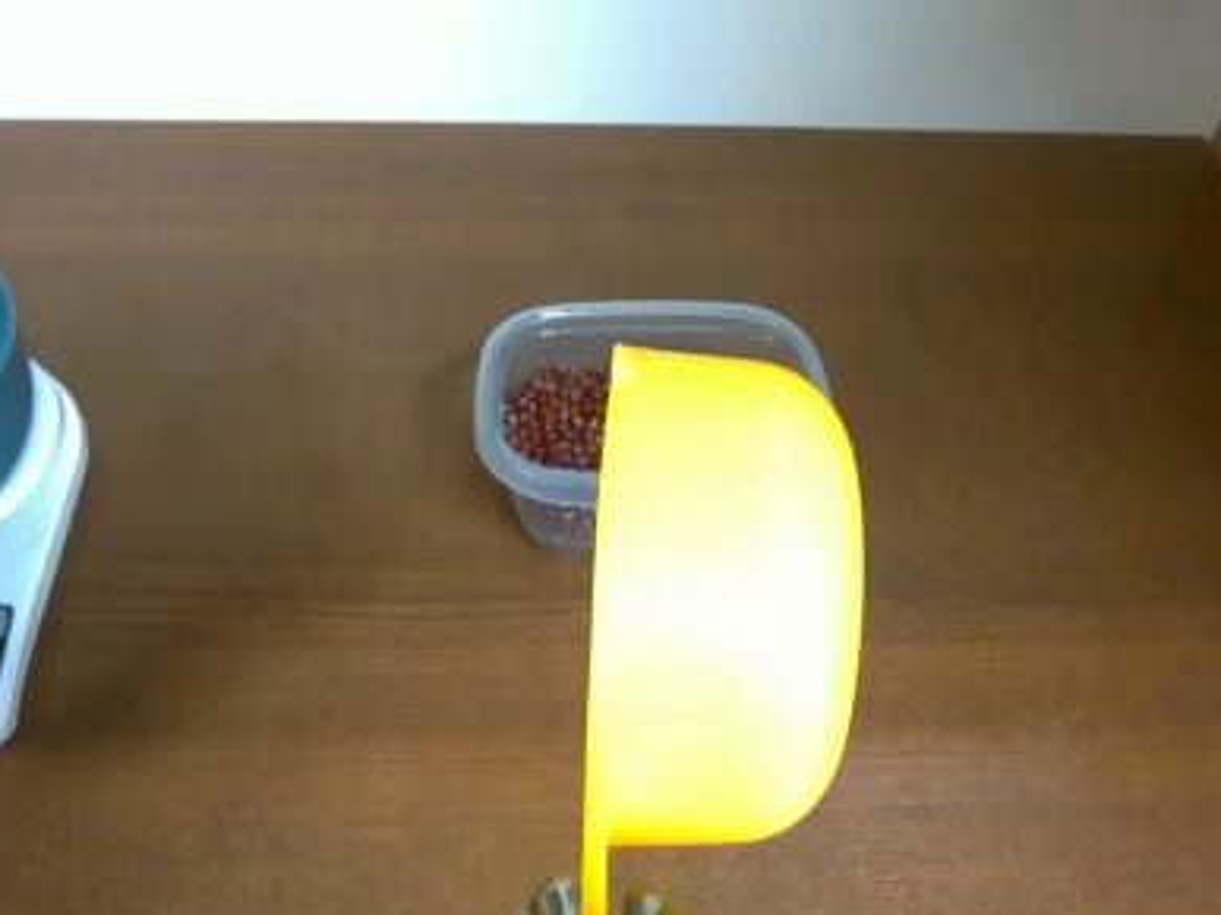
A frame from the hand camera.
the depth at the scoop at x=730, y=556?
A. 350 millimeters
B. 190 millimeters
C. 103 millimeters
D. 56 millimeters
C. 103 millimeters
Could you tell me the width of the scoop at x=730, y=556?
A. 17 millimeters
B. 27 millimeters
B. 27 millimeters
Guess the length of the scoop at x=730, y=556.
A. 54 millimeters
B. 13 millimeters
C. 111 millimeters
D. 26 millimeters
A. 54 millimeters
